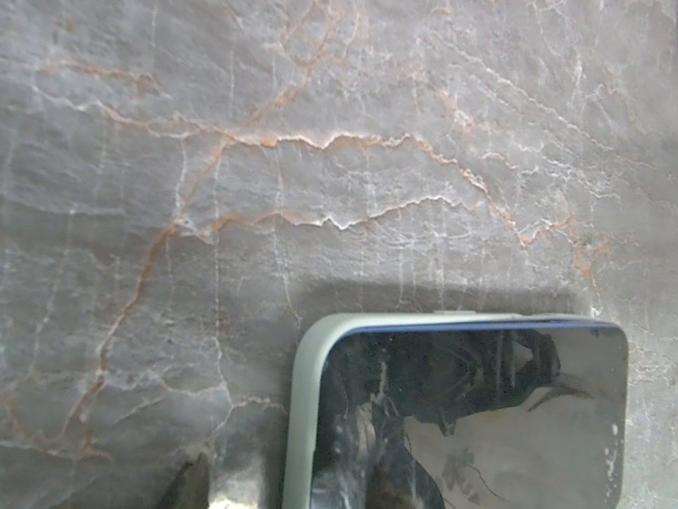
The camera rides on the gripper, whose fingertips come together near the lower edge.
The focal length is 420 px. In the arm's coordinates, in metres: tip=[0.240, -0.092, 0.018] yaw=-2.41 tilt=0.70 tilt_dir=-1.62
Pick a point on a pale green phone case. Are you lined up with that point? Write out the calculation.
Pale green phone case: pixel (290, 457)
Going straight down, the gripper lands at: (248, 458)
Gap right in the picture: about 0.010 m
Gap up in the picture: about -0.001 m
Picture right, in the arm's axes = (cos(yaw), sin(yaw)) = (cos(-2.41), sin(-2.41)) = (-0.744, -0.668)
Picture up, in the arm's axes = (-sin(yaw), cos(yaw)) = (0.668, -0.744)
Move = gap right * picture right + gap up * picture up = 0.010 * (-0.744, -0.668) + (-0.001) * (0.668, -0.744) = (-0.008, -0.006) m
Target = tip + move = (0.240, -0.092) + (-0.008, -0.006) = (0.232, -0.098) m
Length of the move = sqrt((-0.008)^2 + (-0.006)^2) = 0.010 m
Lined up (within 0.02 m)? 0.010 < 0.02, so yes
